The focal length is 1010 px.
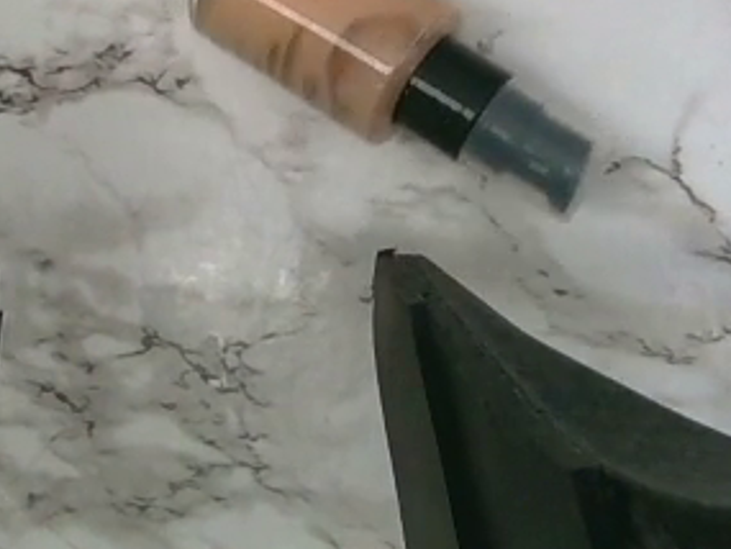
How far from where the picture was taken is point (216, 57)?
25.1cm

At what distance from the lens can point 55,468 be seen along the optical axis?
0.27m

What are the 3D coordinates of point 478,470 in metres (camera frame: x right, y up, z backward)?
(0.010, -0.018, -0.097)

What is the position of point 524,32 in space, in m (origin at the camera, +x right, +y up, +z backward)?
(0.037, 0.056, -0.235)

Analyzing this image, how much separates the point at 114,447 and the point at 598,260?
12.9 centimetres

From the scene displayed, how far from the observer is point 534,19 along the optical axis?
23.4 centimetres

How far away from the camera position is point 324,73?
22.2 cm

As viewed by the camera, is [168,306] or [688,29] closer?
[688,29]

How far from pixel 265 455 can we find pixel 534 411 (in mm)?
170

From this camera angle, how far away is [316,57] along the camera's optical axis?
0.22m

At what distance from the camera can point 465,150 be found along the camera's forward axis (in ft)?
0.73

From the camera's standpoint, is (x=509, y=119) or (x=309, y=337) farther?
(x=309, y=337)

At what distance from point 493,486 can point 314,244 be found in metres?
0.16

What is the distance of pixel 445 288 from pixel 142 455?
0.503ft

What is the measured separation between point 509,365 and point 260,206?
6.12 inches

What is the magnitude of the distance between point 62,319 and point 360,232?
0.276ft

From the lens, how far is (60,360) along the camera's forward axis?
26.4 centimetres

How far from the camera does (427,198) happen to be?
0.24 metres

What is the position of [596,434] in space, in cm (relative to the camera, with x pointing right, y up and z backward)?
(1.8, -1.3, -8.6)

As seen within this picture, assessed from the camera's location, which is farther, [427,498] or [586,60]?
[586,60]

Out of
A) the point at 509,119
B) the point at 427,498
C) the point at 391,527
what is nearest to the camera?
the point at 427,498

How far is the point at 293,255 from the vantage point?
24.9 cm

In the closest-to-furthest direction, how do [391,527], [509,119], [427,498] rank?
[427,498] < [509,119] < [391,527]
